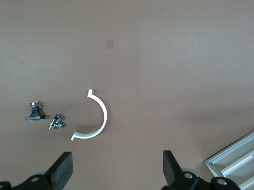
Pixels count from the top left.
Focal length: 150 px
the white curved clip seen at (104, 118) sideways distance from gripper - Left 7 centimetres.
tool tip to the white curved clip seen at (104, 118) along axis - 37 centimetres.
